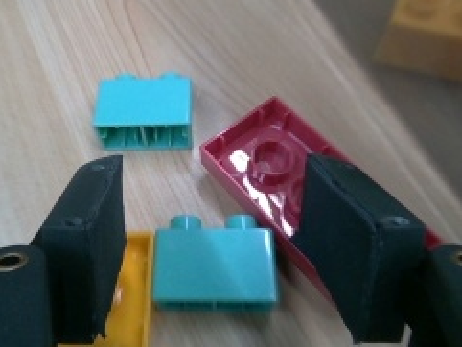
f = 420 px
A point further along the ray from the blue brick at 142,121 past the yellow brick at 447,22 lies on which side of the yellow brick at 447,22, left or right? Answer: Right
Would the left arm have the shorter reach to the yellow brick at 447,22, if arms stood at the photo's left and right edges? Answer: No
